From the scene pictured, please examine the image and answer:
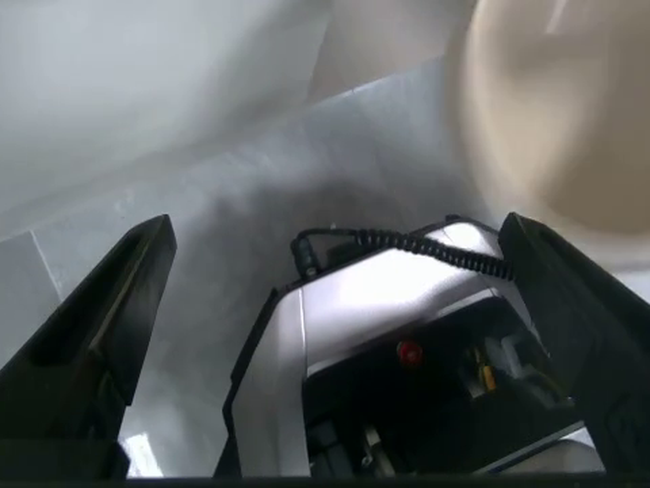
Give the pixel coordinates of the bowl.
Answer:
[592,110]

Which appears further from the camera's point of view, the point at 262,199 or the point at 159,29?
the point at 262,199

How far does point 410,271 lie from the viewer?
503mm

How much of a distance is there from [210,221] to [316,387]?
1.086ft

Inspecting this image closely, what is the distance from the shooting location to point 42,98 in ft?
0.862

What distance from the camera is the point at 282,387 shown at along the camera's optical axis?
474 mm

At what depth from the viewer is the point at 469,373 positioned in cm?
56.9

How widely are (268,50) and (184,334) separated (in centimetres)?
50.8

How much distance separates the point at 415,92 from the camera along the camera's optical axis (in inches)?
29.50

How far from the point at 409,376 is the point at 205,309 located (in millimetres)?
353

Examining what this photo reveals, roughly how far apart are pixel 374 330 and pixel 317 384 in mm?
90

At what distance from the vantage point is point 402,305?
0.508 metres

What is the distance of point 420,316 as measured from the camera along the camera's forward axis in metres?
0.516

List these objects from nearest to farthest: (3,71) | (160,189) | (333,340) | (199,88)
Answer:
1. (3,71)
2. (199,88)
3. (333,340)
4. (160,189)

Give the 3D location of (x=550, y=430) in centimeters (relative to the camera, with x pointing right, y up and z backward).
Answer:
(18.3, -15.2, -36.0)

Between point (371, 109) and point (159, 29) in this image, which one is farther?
point (371, 109)

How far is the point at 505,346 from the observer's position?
1.808 ft

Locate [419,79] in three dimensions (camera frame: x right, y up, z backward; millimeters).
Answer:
(158, 277, -750)
